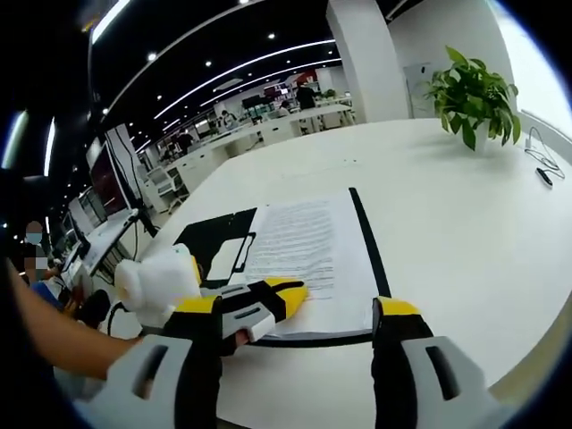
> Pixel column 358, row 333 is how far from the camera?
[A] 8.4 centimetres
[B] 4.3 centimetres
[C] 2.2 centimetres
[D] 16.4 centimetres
[D] 16.4 centimetres
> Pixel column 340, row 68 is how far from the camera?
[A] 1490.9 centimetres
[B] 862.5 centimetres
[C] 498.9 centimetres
[C] 498.9 centimetres
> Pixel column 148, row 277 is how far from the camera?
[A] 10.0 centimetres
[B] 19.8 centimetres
[A] 10.0 centimetres
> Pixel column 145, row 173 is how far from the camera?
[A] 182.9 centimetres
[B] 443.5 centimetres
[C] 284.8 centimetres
[C] 284.8 centimetres
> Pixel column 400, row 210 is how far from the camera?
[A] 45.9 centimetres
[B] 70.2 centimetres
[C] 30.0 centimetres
[C] 30.0 centimetres
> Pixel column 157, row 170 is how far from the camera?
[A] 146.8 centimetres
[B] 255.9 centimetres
[B] 255.9 centimetres
